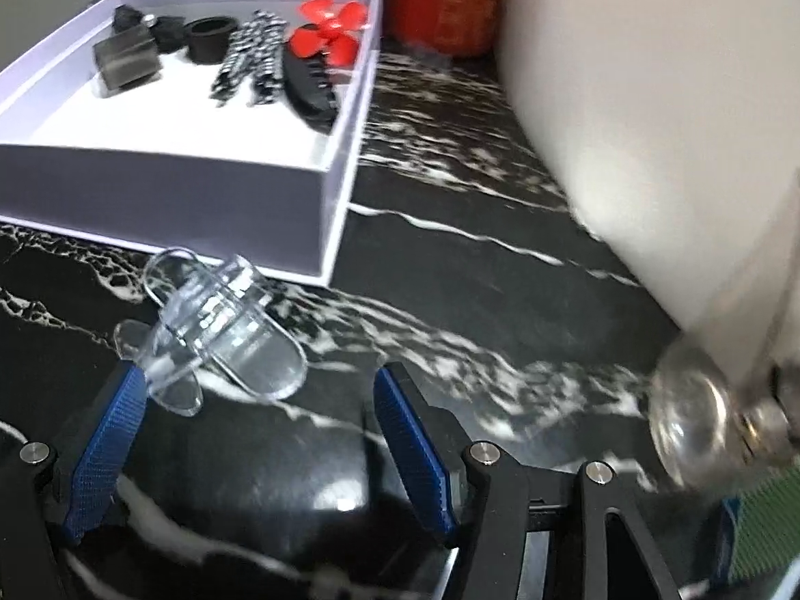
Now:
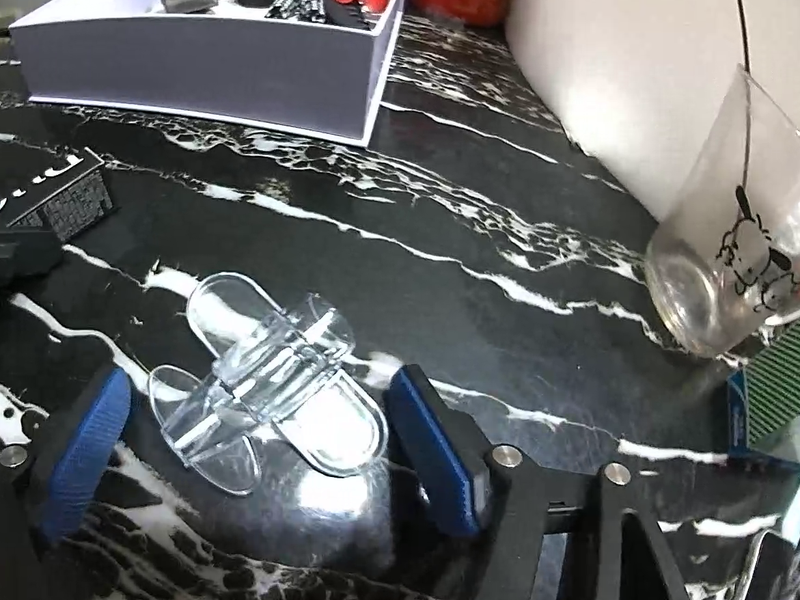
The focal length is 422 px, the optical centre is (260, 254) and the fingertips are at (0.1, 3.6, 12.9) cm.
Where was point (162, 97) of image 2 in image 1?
[93, 223]
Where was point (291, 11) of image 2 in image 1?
[242, 74]
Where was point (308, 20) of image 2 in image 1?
[260, 97]
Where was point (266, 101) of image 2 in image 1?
[203, 236]
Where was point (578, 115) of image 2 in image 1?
[587, 189]
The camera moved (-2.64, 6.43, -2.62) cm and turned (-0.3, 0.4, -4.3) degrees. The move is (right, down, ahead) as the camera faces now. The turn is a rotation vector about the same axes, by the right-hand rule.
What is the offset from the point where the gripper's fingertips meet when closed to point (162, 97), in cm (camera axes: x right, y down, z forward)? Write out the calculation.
In image 1: (93, 223)
Lens distortion: too large to triangulate
Depth by eye ~ 21.4 cm
Right of the camera ~ -5.4 cm
Down from the camera ~ -8.5 cm
Offset = (right, down, depth) - fingertips = (-5.4, -8.5, 21.4) - (0.1, 3.6, 12.9) = (-5.5, -12.1, 8.5) cm
If I closed now, would that point be between the fingertips? no
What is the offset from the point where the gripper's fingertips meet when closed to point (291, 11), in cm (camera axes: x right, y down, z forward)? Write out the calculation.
In image 1: (242, 74)
Lens distortion: too large to triangulate
Depth by eye ~ 27.7 cm
Right of the camera ~ 2.3 cm
Down from the camera ~ -18.1 cm
Offset = (right, down, depth) - fingertips = (2.3, -18.1, 27.7) - (0.1, 3.6, 12.9) = (2.2, -21.7, 14.8) cm
If I closed now, would that point be between the fingertips? no
